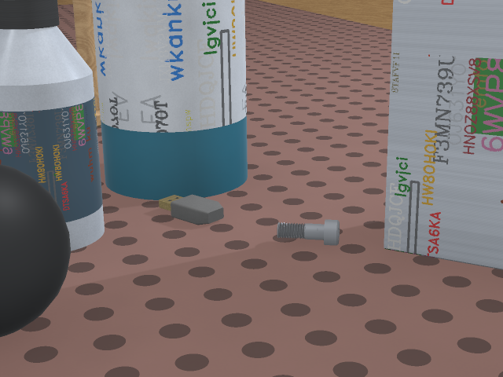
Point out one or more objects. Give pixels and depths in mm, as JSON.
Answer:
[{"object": "USB stick", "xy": [192, 209], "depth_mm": 420}]

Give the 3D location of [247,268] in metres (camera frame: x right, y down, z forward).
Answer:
(-0.002, 0.036, 0.367)

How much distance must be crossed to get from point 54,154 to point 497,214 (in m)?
0.202

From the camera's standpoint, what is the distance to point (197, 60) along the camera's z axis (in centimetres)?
43.9

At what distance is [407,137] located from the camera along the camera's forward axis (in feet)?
1.194

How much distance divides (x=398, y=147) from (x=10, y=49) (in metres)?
0.181

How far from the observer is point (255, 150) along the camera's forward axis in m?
0.561

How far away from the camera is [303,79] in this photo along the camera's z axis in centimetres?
81.8

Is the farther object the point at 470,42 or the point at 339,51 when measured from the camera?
the point at 339,51

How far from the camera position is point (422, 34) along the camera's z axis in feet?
1.141

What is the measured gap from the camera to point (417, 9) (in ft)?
1.134

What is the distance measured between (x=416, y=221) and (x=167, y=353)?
140mm

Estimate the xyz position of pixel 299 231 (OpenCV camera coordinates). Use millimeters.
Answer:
(23, 21, 390)

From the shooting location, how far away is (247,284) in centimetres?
35.0

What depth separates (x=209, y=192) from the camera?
46.5cm

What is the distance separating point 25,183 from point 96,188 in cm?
10.3

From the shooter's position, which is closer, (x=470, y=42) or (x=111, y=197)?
(x=470, y=42)
